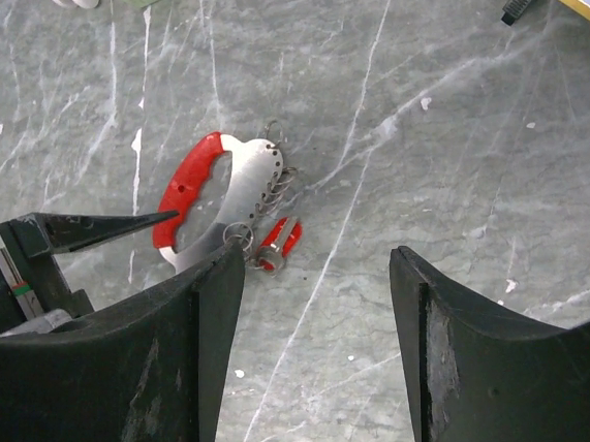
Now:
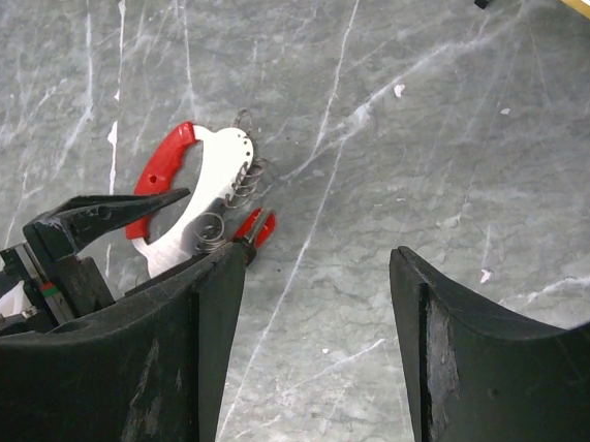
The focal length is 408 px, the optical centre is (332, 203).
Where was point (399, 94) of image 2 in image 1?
[426, 107]
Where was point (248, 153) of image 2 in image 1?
[278, 163]
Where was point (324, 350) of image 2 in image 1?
[350, 357]
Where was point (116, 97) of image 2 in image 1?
[140, 105]
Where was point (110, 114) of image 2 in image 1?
[134, 121]
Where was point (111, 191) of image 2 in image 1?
[134, 198]
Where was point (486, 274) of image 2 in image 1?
[511, 284]
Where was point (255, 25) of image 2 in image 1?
[282, 36]
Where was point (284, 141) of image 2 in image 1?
[311, 152]
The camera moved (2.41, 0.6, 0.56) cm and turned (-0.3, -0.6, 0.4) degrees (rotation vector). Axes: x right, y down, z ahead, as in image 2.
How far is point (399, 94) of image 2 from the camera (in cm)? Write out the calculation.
In image 1: (426, 107)
Lens distortion: small
Corrected for the turn = (426, 107) rotated by (0.3, 0.6, -0.4) degrees = (430, 104)
Disparity in x = 430 − 399 = 31 px
Pixels from centre = 430 − 332 = 98 px
Depth = (focal length × move right − pixels from centre × move ahead) ÷ disparity = (408 × 2.41 − 98 × 0.56) ÷ 31 = (983.28 − 54.88) ÷ 31 = 928.4 ÷ 31 = 29.9 cm
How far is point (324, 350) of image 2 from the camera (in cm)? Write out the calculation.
In image 1: (350, 357)
Lens distortion: small
Corrected for the turn = (350, 357) rotated by (0.3, 0.6, -0.4) degrees = (355, 355)
Disparity in x = 355 − 324 = 31 px
Pixels from centre = 355 − 332 = 23 px
Depth = (focal length × move right − pixels from centre × move ahead) ÷ disparity = (408 × 2.41 − 23 × 0.56) ÷ 31 = (983.28 − 12.88) ÷ 31 = 970.4 ÷ 31 = 31.3 cm
